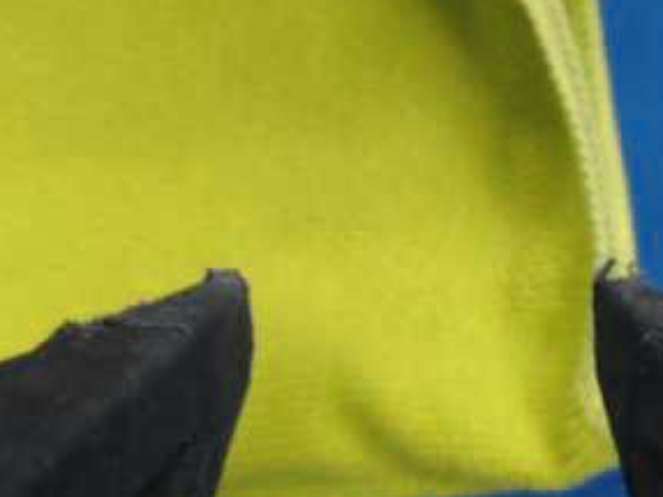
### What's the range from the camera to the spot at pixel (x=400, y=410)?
~23 cm

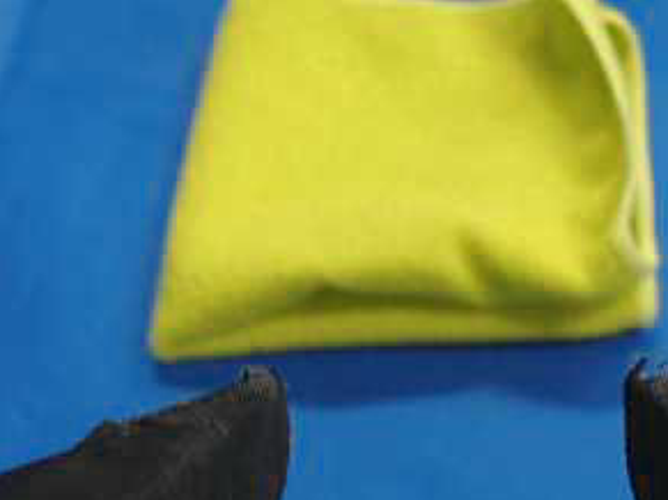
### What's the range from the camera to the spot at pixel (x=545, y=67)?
~45 cm

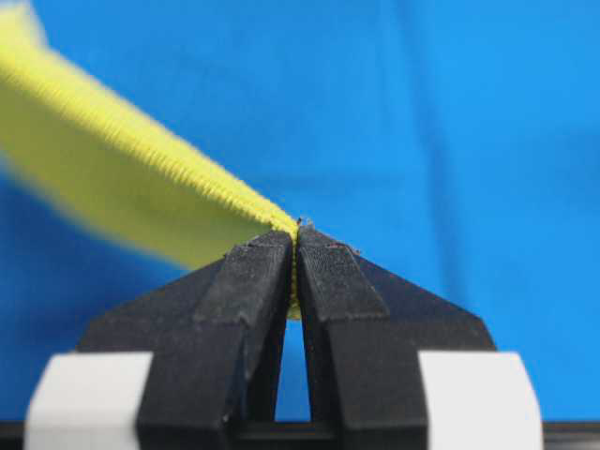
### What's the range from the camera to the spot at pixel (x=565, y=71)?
~36 cm

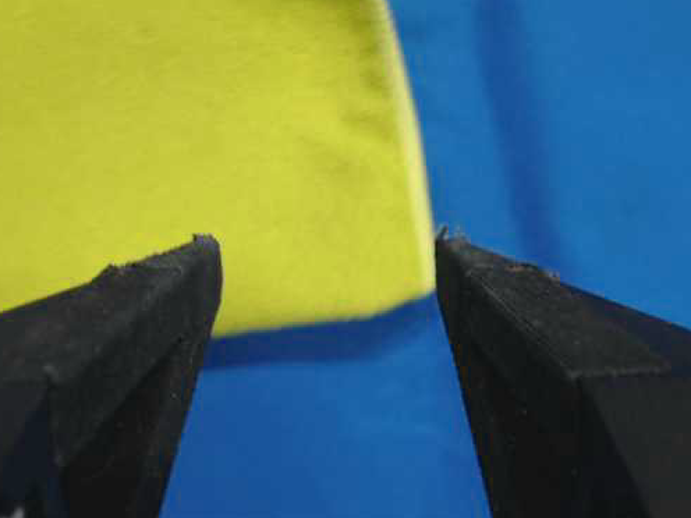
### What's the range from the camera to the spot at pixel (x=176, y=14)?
~25 cm

